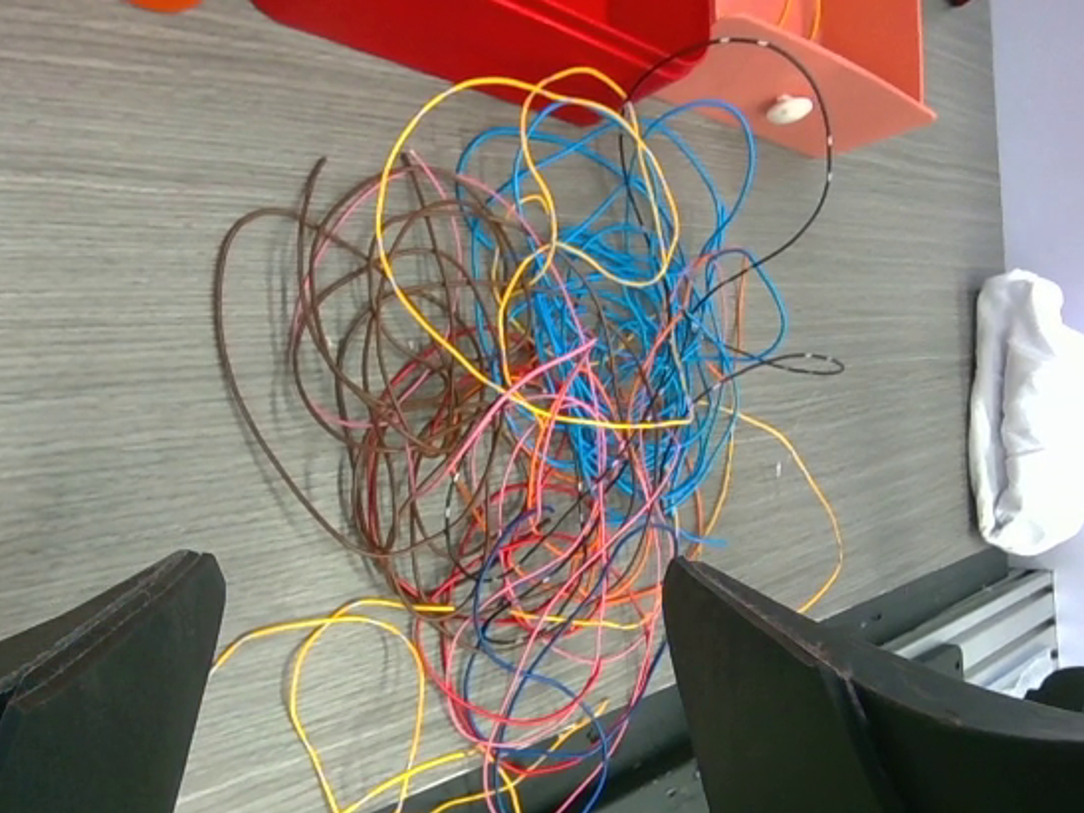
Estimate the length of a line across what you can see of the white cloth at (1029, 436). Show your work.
Real span ≈ 20.9 cm
Edge pixels: (1029, 274), (1029, 554)
Span in the image = 554 − 274 = 280 px
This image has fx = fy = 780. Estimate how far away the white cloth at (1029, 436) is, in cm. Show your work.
Distance = focal length × real span ÷ span in the image = 780 × 20.9 ÷ 280 = 58.2 cm
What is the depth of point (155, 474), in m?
0.24
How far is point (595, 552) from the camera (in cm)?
33.6
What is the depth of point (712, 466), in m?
0.41
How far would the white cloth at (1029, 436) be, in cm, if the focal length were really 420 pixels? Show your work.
Distance = focal length × real span ÷ span in the image = 420 × 20.9 ÷ 280 = 31.4 cm
